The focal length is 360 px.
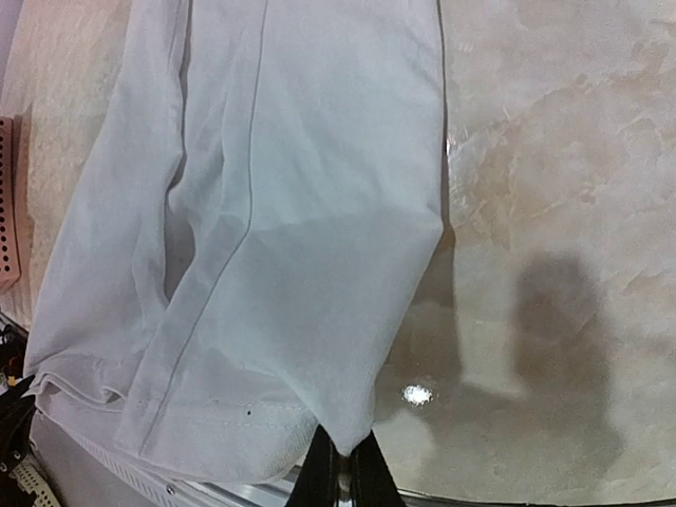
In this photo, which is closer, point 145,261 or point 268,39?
point 268,39

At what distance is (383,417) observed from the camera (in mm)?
176

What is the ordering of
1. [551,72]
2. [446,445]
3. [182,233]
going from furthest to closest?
[182,233] > [446,445] > [551,72]

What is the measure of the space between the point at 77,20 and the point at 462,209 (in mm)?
472

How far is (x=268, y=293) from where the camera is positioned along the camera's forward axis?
0.159m

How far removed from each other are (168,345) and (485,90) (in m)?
0.196

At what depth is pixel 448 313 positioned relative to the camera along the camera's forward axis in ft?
0.520

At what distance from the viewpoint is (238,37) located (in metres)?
0.183

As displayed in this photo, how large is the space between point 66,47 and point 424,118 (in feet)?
1.458

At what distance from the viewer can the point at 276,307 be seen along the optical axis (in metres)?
0.154

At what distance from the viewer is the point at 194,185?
190mm

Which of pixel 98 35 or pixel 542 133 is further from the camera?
pixel 98 35

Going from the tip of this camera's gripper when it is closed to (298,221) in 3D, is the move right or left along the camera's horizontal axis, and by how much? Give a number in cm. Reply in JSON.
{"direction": "left", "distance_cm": 2.0}

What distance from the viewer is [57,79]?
308 millimetres

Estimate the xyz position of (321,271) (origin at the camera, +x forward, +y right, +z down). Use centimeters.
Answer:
(15.3, -0.8, 0.8)

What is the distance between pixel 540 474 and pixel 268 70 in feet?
0.846

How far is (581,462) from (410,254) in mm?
143

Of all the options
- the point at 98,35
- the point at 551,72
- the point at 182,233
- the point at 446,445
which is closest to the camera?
the point at 551,72

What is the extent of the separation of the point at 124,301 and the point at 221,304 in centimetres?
8.2

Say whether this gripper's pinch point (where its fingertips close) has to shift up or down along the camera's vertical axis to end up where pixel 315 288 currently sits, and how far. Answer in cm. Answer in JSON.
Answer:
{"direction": "up", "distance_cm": 3.7}

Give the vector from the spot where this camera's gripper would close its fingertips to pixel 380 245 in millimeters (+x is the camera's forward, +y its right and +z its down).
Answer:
(54, 16, -55)

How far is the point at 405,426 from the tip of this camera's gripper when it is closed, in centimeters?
9.3

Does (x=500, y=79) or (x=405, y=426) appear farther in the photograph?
(x=405, y=426)

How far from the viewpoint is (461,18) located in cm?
14.1

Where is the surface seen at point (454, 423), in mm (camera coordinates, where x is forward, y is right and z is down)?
(161, 58, 86)

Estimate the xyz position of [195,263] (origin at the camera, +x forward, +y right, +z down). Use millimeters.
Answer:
(179, -75, 6)

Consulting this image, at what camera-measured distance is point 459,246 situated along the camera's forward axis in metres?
0.154
